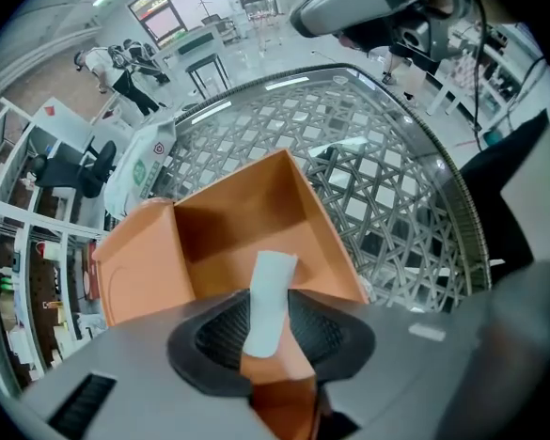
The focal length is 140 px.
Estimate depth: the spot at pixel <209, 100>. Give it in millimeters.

Relative to the camera, the spot at pixel <209, 100> sits at a depth of 230 mm.

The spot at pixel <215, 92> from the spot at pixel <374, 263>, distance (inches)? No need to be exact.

The distance separating the spot at pixel <215, 92> and the spot at pixel <374, 263> is roughly 87 in.

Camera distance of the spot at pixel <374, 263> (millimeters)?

The distance from the camera to the spot at pixel <374, 263> is 134 mm.

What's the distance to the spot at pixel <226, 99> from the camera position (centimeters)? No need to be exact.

From where the picture was taken, the spot at pixel <226, 99> is about 23 cm away.

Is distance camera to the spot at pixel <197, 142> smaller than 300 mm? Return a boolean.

true

